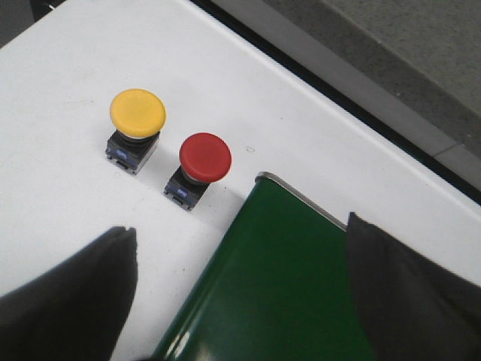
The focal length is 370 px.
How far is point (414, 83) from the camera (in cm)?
35.1
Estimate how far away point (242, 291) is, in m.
0.241
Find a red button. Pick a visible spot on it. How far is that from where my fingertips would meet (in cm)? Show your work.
Where the fingertips would meet: pixel (239, 270), depth ≈ 11.6 cm
Red button: pixel (206, 159), depth ≈ 26.2 cm
Forward = object depth − fingertip depth = 26.2 − 11.6 = 14.6 cm
Right of the fingertips ≈ -2.4 cm
Down from the fingertips ≈ -3.7 cm
Straight-line distance = √(forward² + right² + down²) = √(14.6² + (-2.4)² + (-3.7)²) = 15.3 cm
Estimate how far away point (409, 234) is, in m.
0.385
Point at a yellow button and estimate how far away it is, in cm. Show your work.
Pixel: (137, 112)
Opposite edges: (110, 113), (165, 113)
Span in pixels = 165 − 110 = 55 px
True span ≈ 3.7 cm
Depth = focal length × true span ÷ span in pixels = 370 × 3.7 ÷ 55 = 24.9 cm
